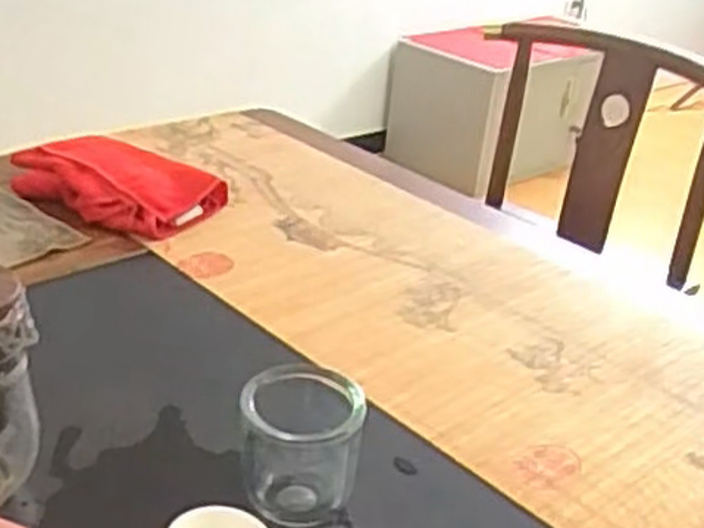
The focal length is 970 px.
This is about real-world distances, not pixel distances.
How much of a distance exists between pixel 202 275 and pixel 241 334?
94 mm

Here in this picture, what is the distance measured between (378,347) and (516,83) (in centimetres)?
94.7

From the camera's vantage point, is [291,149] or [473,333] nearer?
[473,333]

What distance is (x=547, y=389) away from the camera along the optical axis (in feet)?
2.400

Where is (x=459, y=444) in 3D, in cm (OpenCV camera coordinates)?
(7.3, 12.3, 66.2)

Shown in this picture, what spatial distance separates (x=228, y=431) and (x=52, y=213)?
0.352 m

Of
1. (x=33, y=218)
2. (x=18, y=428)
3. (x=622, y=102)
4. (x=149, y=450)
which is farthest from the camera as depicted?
(x=622, y=102)

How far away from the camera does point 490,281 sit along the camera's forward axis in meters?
0.872

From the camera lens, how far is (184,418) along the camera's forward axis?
0.667 meters

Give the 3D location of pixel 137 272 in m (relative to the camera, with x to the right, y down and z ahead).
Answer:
(-0.190, 0.008, 0.850)

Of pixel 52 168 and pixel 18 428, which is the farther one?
pixel 52 168

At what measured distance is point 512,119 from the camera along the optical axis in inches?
61.37

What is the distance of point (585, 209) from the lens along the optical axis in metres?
1.623

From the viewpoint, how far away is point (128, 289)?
0.825m

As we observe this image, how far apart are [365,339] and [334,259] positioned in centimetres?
13.2

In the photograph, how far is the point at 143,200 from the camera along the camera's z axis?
2.963ft

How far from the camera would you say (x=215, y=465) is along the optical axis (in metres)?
0.628

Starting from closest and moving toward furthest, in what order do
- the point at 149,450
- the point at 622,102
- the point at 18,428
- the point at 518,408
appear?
1. the point at 18,428
2. the point at 149,450
3. the point at 518,408
4. the point at 622,102

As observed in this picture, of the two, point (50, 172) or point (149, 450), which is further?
point (50, 172)

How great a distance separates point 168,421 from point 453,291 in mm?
295

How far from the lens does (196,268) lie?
0.846 m

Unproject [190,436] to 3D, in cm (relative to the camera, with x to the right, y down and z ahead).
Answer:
(-10.9, 11.6, 65.0)

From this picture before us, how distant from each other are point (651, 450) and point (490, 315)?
19.1 cm
